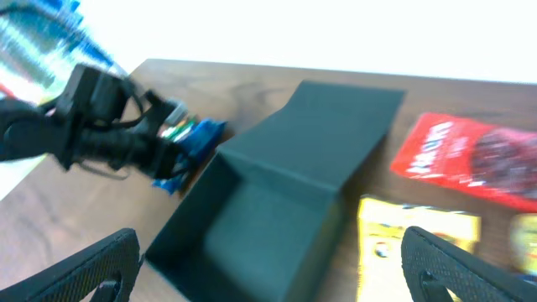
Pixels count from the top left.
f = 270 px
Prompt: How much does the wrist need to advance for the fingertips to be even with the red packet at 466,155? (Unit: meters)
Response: 0.214

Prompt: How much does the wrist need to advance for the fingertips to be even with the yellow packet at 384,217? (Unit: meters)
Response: 0.184

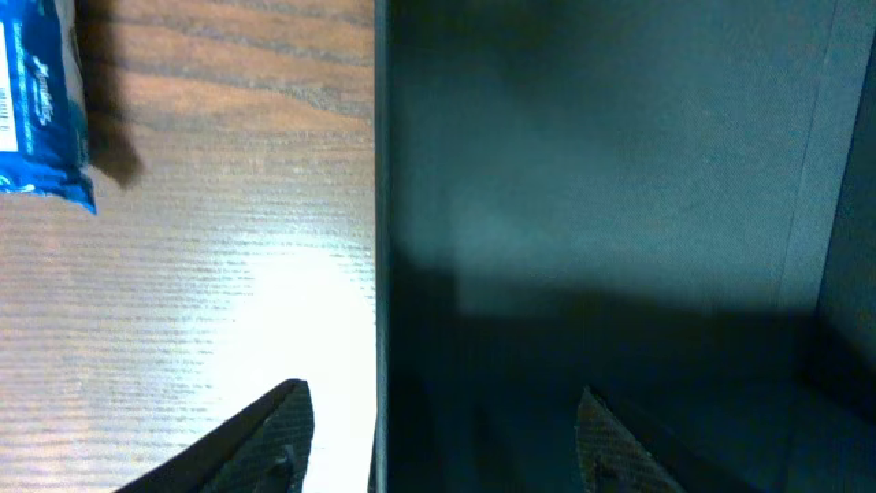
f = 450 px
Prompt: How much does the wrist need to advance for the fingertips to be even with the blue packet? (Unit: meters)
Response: 0.068

